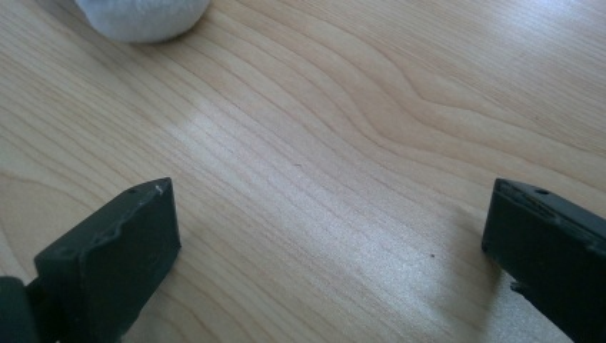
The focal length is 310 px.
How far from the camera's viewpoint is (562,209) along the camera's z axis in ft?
0.214

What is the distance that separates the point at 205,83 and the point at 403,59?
0.083 meters

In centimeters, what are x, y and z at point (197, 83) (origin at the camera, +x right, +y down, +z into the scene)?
(-4.2, -3.6, 12.6)

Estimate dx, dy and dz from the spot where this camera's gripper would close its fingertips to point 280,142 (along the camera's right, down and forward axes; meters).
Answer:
(-0.017, -0.017, 0.001)

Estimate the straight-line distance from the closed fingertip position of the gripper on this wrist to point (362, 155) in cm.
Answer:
1.8

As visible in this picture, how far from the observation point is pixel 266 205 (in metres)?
0.103

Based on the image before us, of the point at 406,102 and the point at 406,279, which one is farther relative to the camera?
the point at 406,102

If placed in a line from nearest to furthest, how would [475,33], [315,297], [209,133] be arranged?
[315,297]
[209,133]
[475,33]

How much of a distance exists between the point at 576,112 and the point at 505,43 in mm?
41

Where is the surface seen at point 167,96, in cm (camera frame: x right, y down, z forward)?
(-5.3, -3.0, 12.3)

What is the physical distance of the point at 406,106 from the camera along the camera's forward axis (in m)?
0.120

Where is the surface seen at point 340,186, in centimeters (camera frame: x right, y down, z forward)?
(1.3, 0.5, 10.6)

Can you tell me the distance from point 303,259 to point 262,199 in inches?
0.95

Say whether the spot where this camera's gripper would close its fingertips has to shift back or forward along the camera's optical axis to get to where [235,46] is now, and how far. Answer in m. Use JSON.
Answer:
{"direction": "forward", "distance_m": 0.023}

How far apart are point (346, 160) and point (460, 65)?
6.8 centimetres

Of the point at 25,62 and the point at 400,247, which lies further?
the point at 25,62

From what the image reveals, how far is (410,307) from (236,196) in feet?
0.208

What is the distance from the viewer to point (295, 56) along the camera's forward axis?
5.20 inches

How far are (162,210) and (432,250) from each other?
79 millimetres

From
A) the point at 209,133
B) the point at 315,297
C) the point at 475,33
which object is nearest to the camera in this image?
the point at 315,297

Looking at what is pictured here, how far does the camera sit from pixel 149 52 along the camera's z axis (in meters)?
0.134

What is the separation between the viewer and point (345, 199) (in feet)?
0.340

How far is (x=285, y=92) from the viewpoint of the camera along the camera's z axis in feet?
0.406

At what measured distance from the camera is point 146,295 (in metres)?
0.070

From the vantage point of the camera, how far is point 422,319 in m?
0.087

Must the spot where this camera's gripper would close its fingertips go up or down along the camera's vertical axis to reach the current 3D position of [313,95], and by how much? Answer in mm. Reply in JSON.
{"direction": "up", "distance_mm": 37}

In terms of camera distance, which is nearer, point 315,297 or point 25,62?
point 315,297
